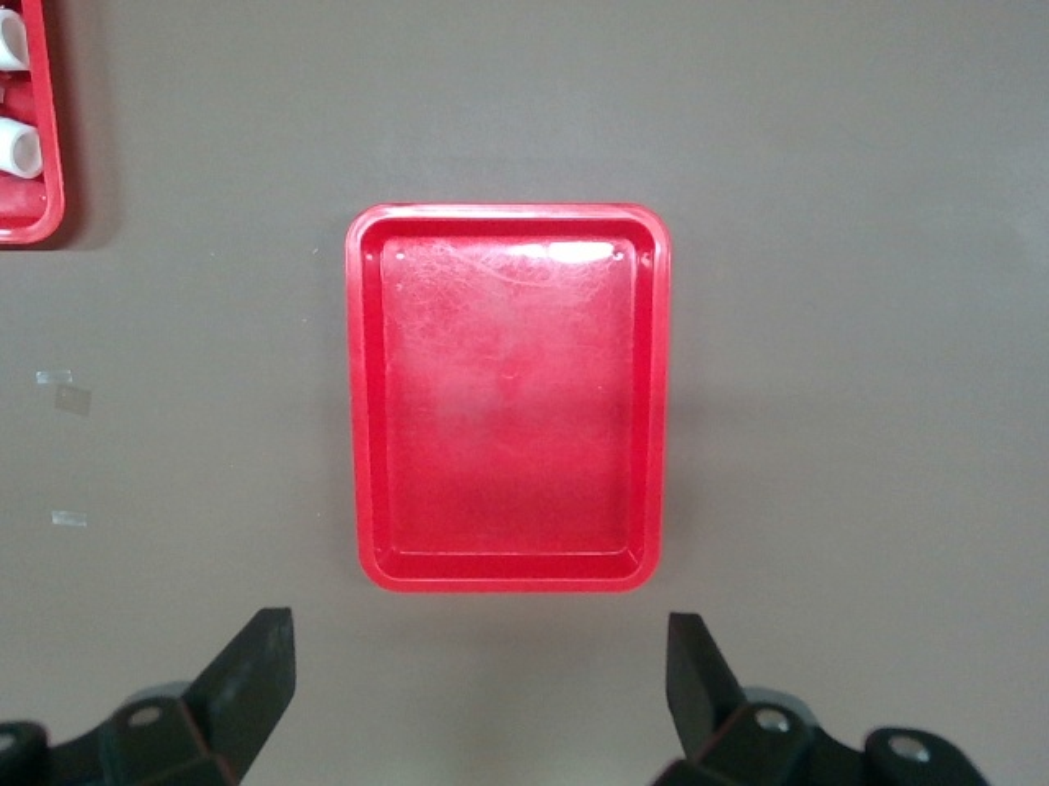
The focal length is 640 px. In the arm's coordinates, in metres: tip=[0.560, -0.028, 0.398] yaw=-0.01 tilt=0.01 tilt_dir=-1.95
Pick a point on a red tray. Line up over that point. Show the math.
Red tray: at (510, 393)
Where the gripper would land: (514, 404)
Gap right in the image: about -0.003 m
Gap up in the image: about 0.010 m
Image right, in the arm's axes = (cos(yaw), sin(yaw)) = (cos(-0.01), sin(-0.01)) = (1.000, -0.010)
Image up, in the arm's axes = (-sin(yaw), cos(yaw)) = (0.010, 1.000)
Move = gap right * image right + gap up * image up = -0.003 * (1.000, -0.010) + 0.010 * (0.010, 1.000) = (-0.003, 0.010) m
Goal = tip + move = (0.560, -0.028) + (-0.003, 0.010) = (0.557, -0.018) m
Length of the move = sqrt((-0.003)^2 + 0.010^2) = 0.010 m
Lined up before the move (within 0.02 m)? 0.010 < 0.02, so yes
